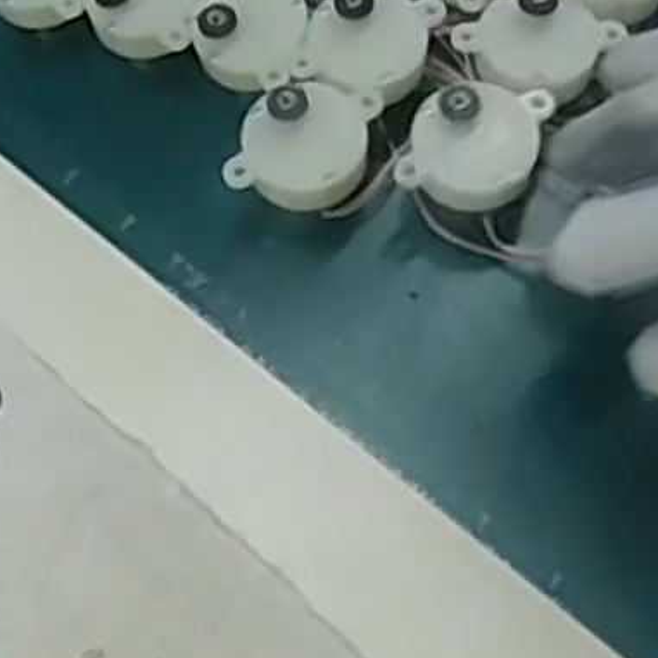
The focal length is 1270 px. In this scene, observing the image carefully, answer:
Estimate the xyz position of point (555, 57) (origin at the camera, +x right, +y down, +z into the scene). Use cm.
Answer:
(5.9, -7.1, 32.8)

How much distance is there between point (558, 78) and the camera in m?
0.325

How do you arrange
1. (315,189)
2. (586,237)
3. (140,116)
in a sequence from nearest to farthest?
(586,237) < (315,189) < (140,116)

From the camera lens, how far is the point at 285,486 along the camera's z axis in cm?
31.8

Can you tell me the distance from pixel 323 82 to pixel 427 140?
0.108ft

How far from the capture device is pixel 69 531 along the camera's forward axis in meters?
0.318

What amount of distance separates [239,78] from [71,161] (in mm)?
55

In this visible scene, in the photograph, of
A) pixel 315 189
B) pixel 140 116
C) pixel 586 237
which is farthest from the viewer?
pixel 140 116

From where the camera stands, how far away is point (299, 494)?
0.317m

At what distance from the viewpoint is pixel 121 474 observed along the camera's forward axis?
0.322 meters

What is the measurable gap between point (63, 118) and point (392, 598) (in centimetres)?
16.0

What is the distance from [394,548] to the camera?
312mm

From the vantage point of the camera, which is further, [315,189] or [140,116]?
[140,116]

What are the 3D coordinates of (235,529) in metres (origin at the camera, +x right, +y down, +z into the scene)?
(-0.023, 0.047, 0.315)

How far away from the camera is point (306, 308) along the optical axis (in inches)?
13.26

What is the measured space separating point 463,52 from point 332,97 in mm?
37

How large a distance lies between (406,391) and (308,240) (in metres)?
0.049

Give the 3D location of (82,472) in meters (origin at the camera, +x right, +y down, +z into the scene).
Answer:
(-0.061, 0.035, 0.323)

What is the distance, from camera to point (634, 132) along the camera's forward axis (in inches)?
11.07

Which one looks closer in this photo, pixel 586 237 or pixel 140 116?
pixel 586 237

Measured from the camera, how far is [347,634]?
306 mm

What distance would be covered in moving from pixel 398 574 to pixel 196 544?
49 mm
